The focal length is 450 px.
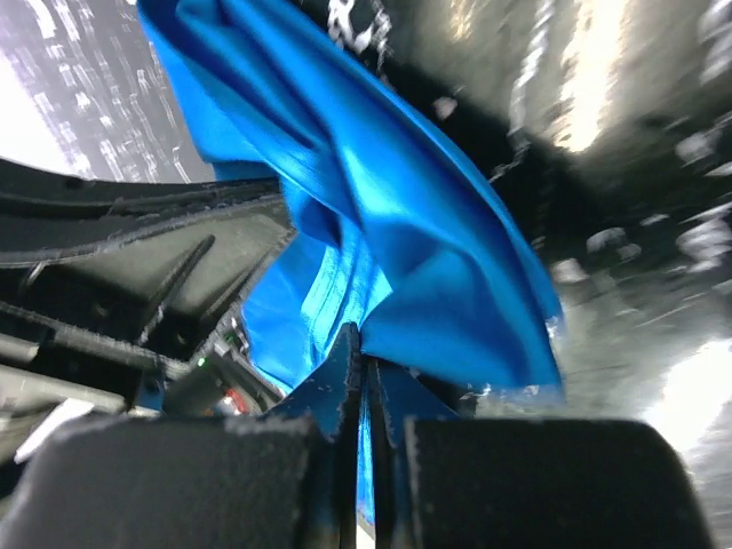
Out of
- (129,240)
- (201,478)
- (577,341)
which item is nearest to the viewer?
(201,478)

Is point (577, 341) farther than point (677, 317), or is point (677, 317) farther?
point (577, 341)

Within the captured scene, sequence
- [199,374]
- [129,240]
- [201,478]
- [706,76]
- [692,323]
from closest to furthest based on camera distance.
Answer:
[201,478] → [706,76] → [692,323] → [129,240] → [199,374]

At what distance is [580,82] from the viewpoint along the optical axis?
81mm

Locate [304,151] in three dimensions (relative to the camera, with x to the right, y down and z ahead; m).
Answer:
(-0.017, -0.032, 0.113)

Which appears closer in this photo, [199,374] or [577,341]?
[577,341]

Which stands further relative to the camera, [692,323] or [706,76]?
[692,323]

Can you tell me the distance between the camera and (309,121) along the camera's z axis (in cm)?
11.3

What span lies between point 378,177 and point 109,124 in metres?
0.295

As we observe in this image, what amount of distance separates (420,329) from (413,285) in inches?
0.45

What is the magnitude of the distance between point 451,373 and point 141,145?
271mm

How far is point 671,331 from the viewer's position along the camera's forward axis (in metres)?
0.095

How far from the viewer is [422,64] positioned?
103 mm

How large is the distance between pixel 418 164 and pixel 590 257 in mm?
44

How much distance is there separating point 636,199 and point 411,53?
0.193 ft

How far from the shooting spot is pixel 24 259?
0.130 metres

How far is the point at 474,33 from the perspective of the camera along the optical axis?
90 mm

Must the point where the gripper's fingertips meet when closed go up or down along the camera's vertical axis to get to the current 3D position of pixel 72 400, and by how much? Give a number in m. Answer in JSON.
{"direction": "down", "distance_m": 0.028}

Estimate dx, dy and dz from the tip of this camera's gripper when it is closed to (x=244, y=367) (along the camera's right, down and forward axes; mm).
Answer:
(-134, 75, 330)

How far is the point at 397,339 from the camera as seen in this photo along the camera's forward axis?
0.113 meters

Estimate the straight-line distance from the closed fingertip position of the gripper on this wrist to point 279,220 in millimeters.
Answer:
50

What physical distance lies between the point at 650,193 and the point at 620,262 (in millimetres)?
17

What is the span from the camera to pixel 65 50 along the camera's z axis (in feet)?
0.968

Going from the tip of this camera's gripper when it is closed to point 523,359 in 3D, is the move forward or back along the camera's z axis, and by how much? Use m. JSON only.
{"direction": "back", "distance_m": 0.040}

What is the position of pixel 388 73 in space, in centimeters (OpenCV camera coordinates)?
(0.4, -5.2, 11.2)

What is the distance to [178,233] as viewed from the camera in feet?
0.477

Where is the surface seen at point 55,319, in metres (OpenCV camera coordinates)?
(-0.100, 0.013, 0.141)
